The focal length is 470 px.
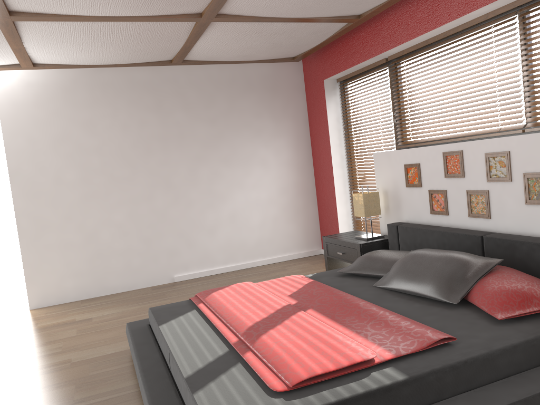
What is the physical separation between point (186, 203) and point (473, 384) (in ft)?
13.0

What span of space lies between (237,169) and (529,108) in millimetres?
3224

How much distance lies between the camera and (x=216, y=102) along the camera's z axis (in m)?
5.45

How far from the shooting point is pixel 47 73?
481cm

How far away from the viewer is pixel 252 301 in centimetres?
292

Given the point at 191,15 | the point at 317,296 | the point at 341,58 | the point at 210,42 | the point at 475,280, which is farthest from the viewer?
the point at 341,58

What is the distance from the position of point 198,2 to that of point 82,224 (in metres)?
2.80

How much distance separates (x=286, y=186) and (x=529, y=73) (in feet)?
10.3

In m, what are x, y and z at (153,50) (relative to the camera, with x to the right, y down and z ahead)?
(-1.05, -1.37, 4.23)

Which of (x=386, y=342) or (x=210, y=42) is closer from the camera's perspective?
(x=386, y=342)

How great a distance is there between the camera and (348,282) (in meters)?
3.30

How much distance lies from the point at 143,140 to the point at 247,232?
161 centimetres

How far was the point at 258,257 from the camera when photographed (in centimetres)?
569

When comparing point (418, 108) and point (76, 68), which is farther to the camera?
point (76, 68)

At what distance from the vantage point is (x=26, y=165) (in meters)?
4.76

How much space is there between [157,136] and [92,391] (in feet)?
10.2

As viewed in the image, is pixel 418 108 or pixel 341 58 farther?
pixel 341 58

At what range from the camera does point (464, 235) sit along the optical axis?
128 inches

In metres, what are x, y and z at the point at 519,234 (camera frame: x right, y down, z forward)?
(1.63, 0.21, 3.06)

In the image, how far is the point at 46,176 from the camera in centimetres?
483

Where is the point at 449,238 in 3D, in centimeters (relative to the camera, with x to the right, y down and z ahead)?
(130, 26, 340)

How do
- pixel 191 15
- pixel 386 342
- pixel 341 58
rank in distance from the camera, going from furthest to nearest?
pixel 341 58, pixel 191 15, pixel 386 342

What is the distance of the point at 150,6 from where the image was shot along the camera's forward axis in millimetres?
3146
